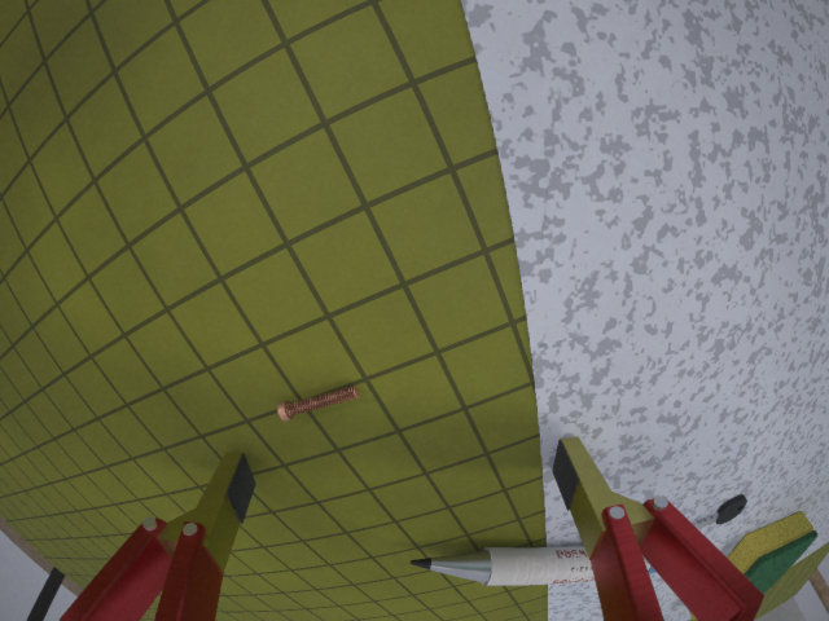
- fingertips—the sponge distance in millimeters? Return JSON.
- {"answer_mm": 258}
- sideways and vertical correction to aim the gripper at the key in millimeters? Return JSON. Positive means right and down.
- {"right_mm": 171, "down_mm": 61}
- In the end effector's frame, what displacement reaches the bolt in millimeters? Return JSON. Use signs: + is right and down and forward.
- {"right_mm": -25, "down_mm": -31, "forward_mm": -3}
